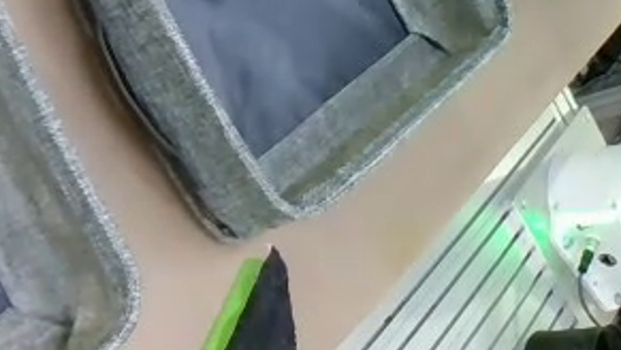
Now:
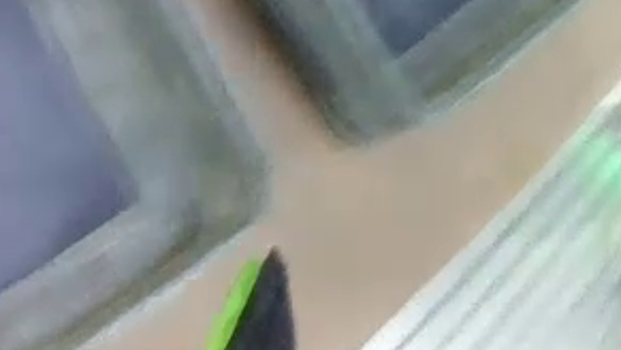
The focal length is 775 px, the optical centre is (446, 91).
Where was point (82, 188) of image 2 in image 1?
out of view
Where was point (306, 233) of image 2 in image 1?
[179, 338]
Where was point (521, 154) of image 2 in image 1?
[404, 239]
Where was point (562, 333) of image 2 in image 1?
out of view
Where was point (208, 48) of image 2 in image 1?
[72, 153]
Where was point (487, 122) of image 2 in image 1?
[367, 209]
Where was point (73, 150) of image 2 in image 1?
out of view
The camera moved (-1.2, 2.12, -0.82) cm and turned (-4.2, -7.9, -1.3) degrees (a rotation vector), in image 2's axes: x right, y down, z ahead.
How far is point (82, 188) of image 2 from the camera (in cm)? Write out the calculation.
Match in image 1: out of view, so can't triangulate
Depth ~ 36.4 cm
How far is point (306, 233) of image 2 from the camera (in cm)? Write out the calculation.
Match in image 1: (179, 338)
Lens distortion: too large to triangulate
Depth ~ 46.4 cm
